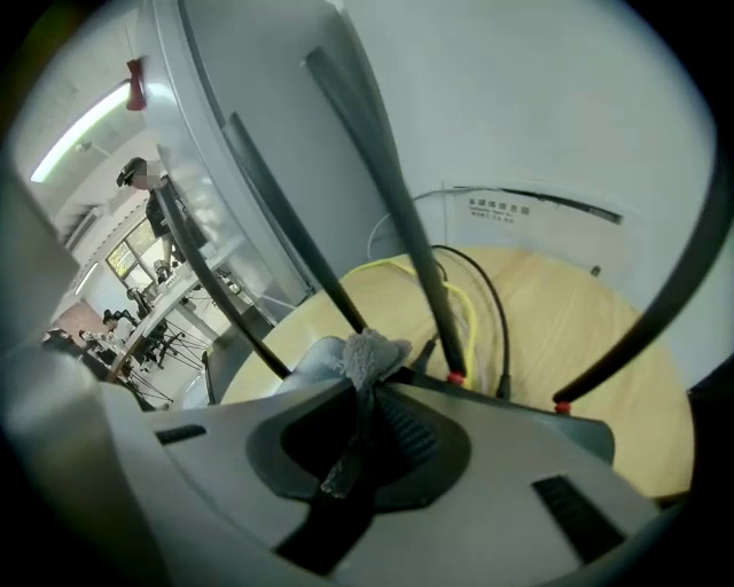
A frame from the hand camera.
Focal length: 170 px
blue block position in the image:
no blue block visible
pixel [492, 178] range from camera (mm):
222
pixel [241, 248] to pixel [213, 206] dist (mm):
101
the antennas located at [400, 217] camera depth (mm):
64
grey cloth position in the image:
[365, 355]
